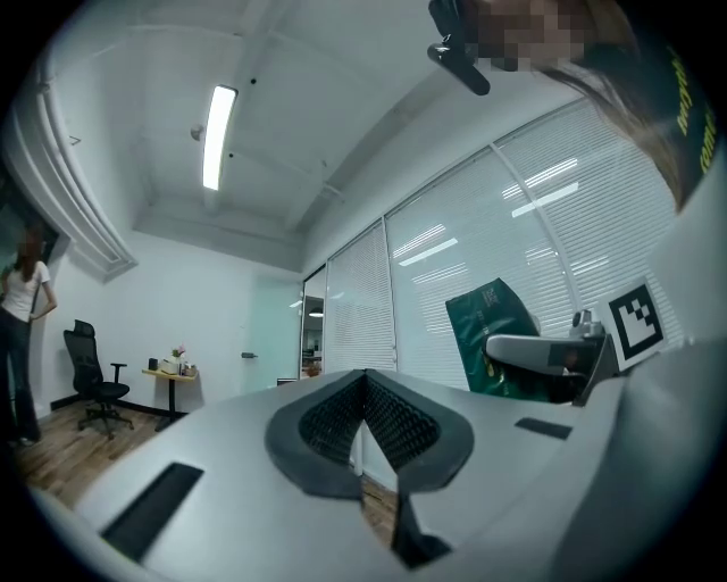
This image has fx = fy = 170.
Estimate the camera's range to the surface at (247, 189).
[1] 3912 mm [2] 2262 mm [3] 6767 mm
2
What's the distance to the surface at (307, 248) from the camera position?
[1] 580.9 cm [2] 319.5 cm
2
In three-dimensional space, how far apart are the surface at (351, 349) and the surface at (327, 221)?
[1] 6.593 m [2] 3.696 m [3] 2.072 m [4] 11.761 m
3
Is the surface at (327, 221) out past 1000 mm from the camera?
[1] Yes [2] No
1
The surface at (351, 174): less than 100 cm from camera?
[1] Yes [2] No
2
